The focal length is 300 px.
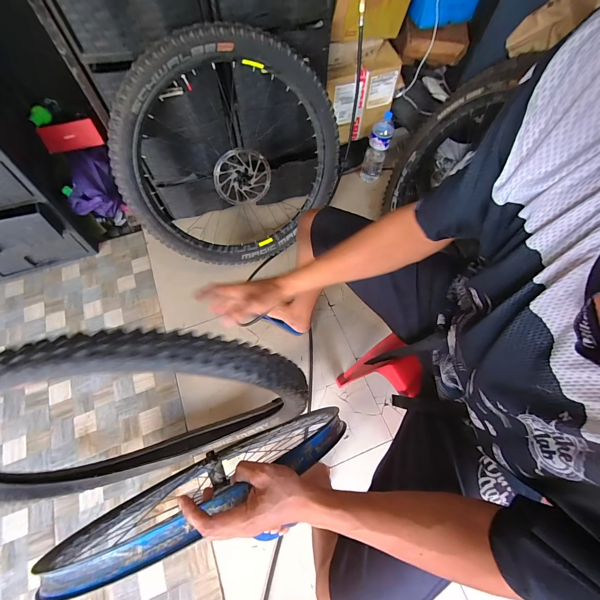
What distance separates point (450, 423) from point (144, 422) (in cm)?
89.4

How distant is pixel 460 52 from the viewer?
104.8 centimetres

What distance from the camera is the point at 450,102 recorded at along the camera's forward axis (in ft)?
3.249

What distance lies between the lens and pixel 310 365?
40.68 inches

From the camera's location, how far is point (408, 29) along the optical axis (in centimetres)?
100.3

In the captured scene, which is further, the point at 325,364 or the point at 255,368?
the point at 325,364

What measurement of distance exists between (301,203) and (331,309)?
47.5cm

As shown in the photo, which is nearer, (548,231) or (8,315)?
(548,231)

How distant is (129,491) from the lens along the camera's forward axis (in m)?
0.865

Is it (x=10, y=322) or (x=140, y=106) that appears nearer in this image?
(x=140, y=106)

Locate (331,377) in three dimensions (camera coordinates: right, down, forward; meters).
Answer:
(0.107, 0.268, 1.021)

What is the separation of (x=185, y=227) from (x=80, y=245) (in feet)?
1.259

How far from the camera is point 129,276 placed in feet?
3.771

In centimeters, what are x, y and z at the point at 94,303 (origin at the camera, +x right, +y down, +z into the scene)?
(-76.4, 1.2, 110.2)

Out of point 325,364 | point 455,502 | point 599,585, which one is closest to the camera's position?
point 599,585

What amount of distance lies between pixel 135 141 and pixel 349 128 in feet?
2.599

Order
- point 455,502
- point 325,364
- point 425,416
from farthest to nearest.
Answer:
point 325,364
point 425,416
point 455,502

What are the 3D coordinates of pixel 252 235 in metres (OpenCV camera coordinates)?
(-0.200, -0.270, 1.243)

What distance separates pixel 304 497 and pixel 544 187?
410 millimetres

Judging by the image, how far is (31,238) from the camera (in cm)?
99.7

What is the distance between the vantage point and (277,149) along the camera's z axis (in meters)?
1.151

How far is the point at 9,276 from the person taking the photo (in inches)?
43.90

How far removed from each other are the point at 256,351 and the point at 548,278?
402 mm
